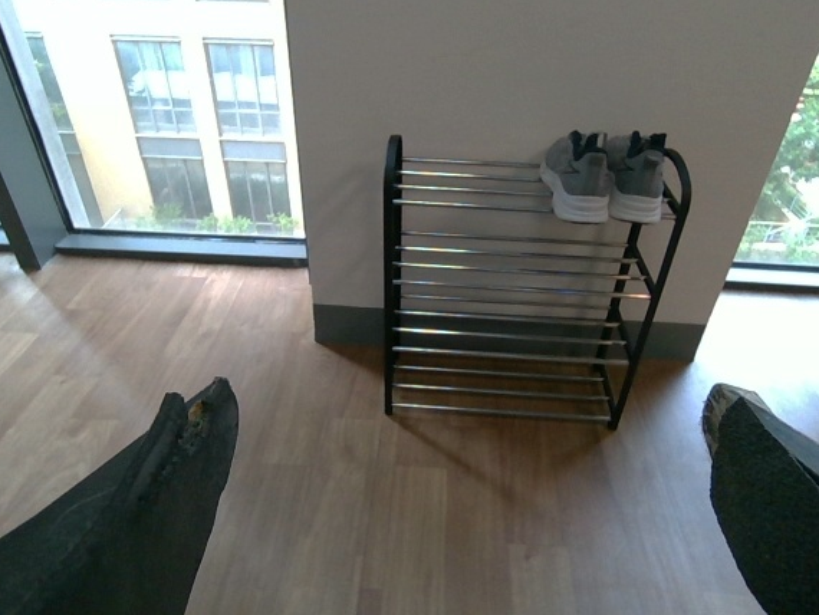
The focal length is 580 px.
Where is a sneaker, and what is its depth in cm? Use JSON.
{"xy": [575, 165], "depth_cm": 87.6}
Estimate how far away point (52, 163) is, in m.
1.629
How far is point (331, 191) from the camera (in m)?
1.111
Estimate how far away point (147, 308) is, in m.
1.465
